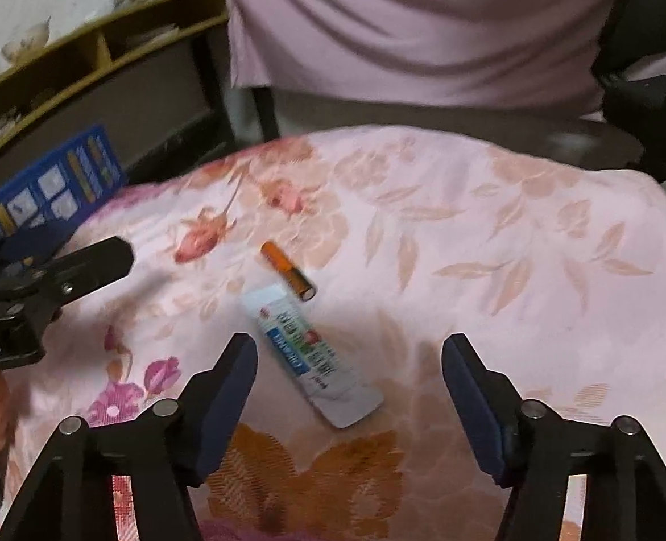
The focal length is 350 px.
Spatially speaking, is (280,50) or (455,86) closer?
(455,86)

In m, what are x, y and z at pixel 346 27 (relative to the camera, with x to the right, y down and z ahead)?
(0.031, -0.655, 0.782)

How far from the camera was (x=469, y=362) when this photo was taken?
0.094 meters

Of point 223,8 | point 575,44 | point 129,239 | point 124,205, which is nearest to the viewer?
point 129,239

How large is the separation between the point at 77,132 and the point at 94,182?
981mm

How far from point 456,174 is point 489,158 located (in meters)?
0.024

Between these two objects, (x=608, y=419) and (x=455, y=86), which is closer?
(x=608, y=419)

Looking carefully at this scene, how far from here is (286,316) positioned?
0.531ft

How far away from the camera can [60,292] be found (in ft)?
0.339

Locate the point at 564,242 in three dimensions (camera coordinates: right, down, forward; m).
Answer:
(0.113, -0.012, 0.144)

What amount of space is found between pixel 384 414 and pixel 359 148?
16.9 cm

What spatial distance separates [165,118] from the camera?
1200 millimetres

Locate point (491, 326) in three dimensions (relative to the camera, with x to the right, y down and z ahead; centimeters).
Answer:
(6.7, 2.5, 13.7)

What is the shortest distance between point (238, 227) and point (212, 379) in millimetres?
136

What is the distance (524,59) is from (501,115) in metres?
0.196

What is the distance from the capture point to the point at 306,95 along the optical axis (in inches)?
43.90

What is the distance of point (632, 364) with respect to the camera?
0.323 feet

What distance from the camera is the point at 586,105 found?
24.51 inches

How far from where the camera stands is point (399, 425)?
0.391 ft

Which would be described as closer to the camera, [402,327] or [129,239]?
[402,327]

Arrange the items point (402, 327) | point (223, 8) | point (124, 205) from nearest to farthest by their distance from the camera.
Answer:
point (402, 327) < point (124, 205) < point (223, 8)

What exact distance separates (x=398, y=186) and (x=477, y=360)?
0.421ft

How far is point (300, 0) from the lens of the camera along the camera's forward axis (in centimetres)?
77.0
